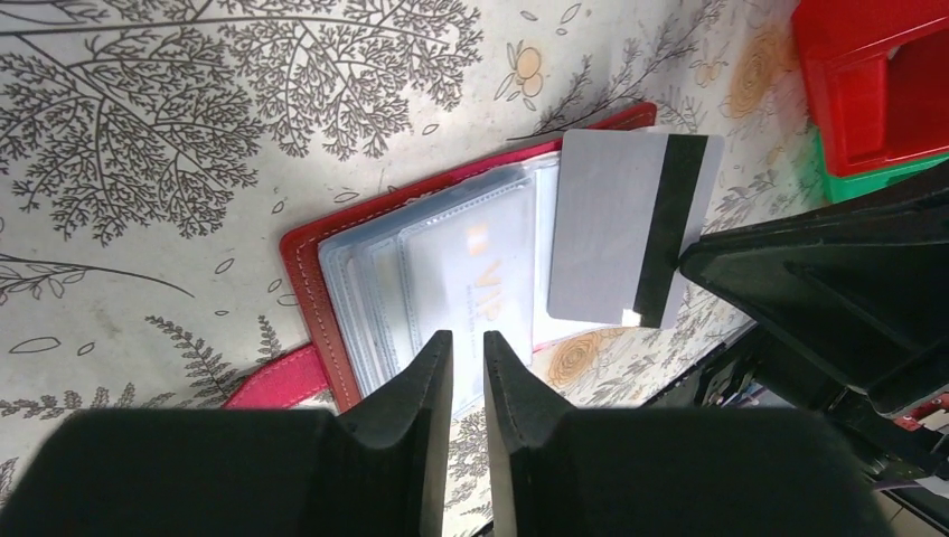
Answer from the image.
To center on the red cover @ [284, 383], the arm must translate left.
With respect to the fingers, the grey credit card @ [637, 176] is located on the right.
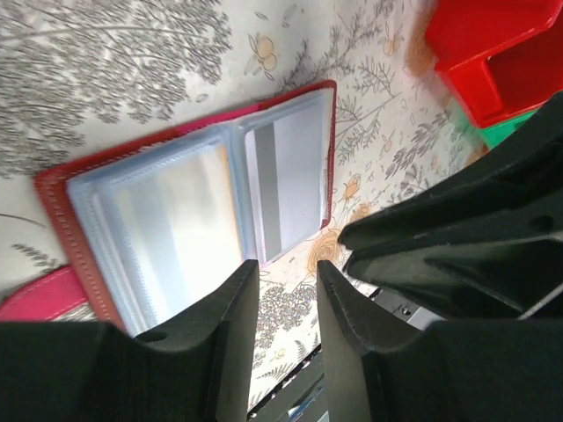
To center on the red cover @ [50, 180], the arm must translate left.
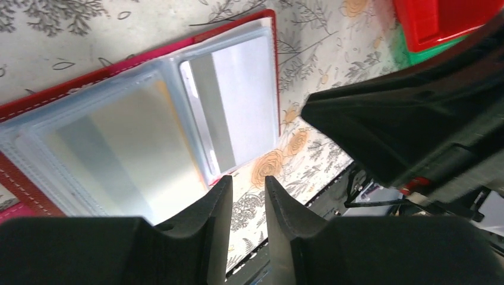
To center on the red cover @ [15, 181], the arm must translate left.
